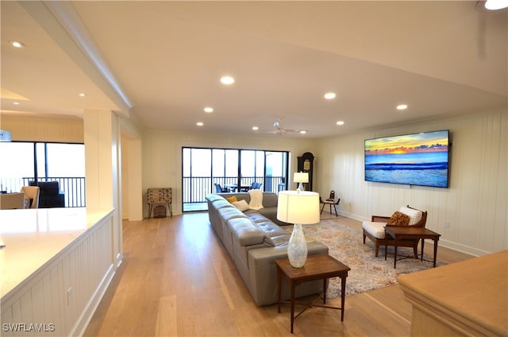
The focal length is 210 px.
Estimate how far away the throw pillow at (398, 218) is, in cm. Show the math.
Endpoints: (389, 218), (410, 220)
Physical size ~ 35.7 cm
Size in pixels = sqrt((410 - 389)**2 + (220 - 218)**2) = 21 px
Distance = focal length * physical size / size in pixels = 210 * 35.7 / 21 = 357.0 cm
